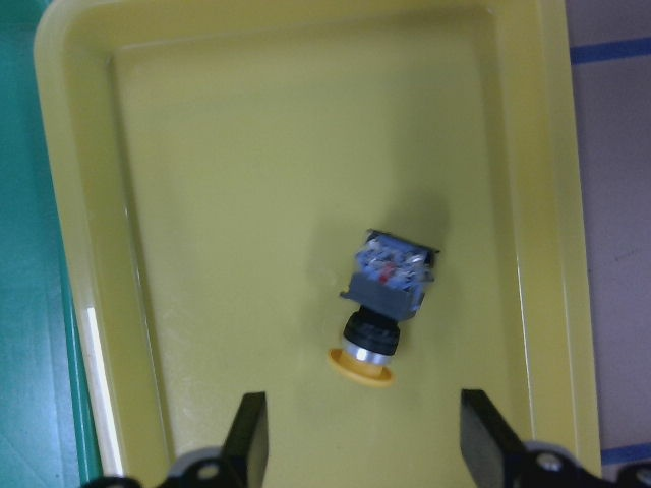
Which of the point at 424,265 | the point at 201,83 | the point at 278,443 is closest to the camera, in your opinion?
the point at 424,265

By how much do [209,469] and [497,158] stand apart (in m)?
0.227

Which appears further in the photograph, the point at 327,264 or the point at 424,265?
the point at 327,264

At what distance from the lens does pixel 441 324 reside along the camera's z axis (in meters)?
0.280

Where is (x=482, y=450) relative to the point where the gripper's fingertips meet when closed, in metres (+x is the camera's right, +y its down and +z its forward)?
(0.031, -0.001, -0.031)

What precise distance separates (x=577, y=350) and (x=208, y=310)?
20.6cm

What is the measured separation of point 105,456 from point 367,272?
16.9 centimetres

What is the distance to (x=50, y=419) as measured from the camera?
28.1cm

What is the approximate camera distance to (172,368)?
279mm

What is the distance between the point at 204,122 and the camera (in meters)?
0.267

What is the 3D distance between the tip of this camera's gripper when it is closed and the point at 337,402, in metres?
0.129

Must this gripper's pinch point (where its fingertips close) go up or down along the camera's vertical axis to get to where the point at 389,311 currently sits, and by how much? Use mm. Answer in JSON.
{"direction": "up", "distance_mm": 23}

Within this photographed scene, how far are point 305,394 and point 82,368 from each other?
0.427ft

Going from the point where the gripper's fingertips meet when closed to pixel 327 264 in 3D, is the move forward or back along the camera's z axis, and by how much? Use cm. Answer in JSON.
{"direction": "forward", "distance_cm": 11.5}

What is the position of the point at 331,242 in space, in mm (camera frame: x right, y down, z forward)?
(2, -1, 274)

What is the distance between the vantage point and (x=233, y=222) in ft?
0.894

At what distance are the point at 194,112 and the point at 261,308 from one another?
0.118 meters

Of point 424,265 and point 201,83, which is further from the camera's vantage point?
point 201,83

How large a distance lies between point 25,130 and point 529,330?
309 mm

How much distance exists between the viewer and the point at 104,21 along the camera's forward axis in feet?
0.792

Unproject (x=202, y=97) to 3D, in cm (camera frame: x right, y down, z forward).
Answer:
(-7.0, -8.3, 26.6)

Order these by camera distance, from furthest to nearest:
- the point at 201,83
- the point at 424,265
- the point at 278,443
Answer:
the point at 278,443 > the point at 201,83 > the point at 424,265

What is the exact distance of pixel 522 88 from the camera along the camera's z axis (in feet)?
0.848

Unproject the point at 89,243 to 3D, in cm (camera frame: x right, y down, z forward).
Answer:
(-12.2, 0.0, 24.3)

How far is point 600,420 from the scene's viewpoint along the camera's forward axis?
28.9 cm

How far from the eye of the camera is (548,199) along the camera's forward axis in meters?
0.251
